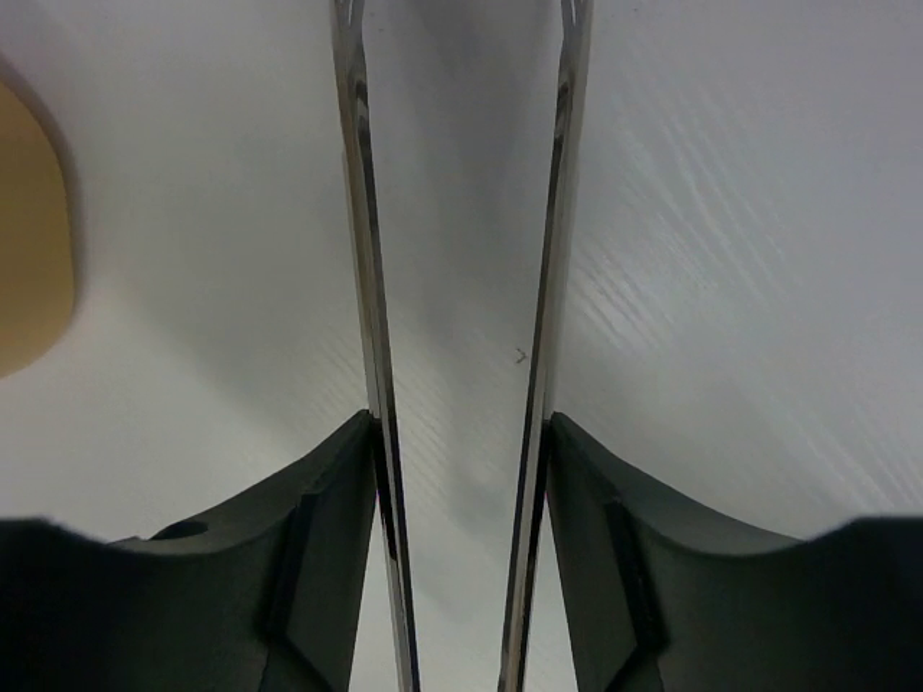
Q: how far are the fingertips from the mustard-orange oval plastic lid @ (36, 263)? About 13.6 cm
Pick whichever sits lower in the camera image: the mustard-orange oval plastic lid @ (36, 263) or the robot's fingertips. The robot's fingertips
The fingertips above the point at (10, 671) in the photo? Yes
